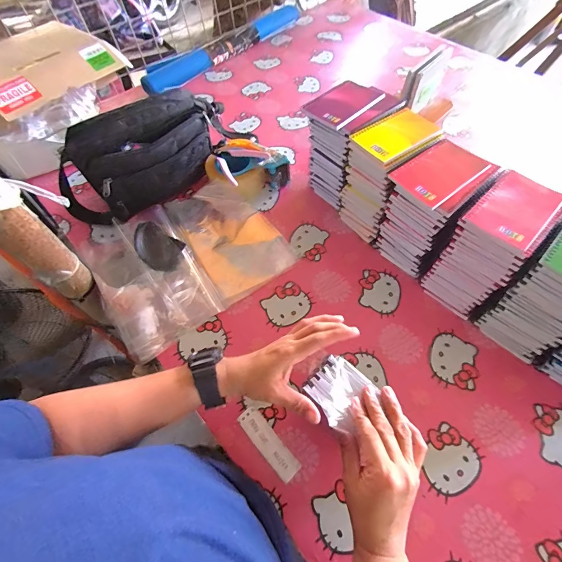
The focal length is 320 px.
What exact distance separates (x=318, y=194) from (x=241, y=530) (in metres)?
0.582

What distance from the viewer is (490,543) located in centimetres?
38.9

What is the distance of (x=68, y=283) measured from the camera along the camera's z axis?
1.724 ft

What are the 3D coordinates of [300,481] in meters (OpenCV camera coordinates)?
(0.026, 0.269, 0.427)

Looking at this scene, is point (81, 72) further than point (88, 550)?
Yes

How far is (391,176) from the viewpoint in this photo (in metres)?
0.470

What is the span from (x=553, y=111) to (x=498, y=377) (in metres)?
0.807

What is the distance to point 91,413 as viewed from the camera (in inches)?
12.82

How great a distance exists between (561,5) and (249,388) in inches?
81.85

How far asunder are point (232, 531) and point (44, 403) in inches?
9.00

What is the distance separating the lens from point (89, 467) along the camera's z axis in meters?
0.212

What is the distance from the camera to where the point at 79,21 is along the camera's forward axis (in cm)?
107.5

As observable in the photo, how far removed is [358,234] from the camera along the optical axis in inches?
24.71

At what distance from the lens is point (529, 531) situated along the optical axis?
1.288 feet

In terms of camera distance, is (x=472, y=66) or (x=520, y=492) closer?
(x=520, y=492)

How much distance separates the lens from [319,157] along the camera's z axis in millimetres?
628

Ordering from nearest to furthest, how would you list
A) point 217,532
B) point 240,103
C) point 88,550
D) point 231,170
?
point 88,550, point 217,532, point 231,170, point 240,103

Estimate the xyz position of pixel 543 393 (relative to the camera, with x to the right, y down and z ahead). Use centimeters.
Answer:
(38.7, 16.6, 47.0)

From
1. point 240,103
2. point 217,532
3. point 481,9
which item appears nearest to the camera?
point 217,532

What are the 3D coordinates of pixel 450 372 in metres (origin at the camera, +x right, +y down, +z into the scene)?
(0.261, 0.140, 0.492)

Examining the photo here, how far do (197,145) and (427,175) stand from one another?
1.421 ft

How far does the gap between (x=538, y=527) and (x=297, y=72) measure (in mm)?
1087

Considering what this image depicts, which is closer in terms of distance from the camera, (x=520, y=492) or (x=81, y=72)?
(x=520, y=492)
